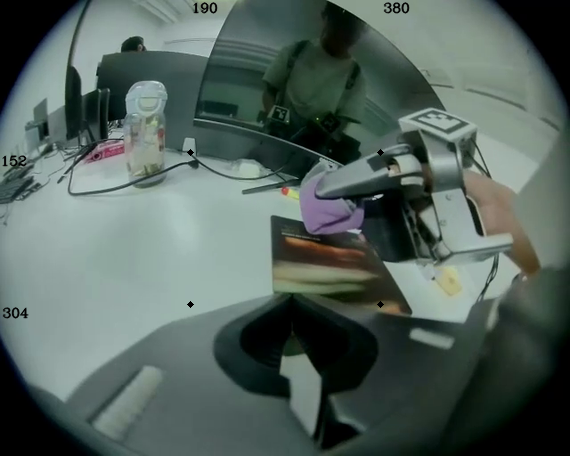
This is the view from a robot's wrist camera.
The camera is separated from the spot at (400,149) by 4 inches.
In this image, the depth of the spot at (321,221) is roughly 6 inches.
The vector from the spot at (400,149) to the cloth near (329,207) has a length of 4 inches.
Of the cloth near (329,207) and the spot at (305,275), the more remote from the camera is the spot at (305,275).
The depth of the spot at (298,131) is 10 inches.
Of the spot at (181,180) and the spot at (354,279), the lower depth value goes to the spot at (354,279).
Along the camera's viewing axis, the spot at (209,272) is 5 inches out.
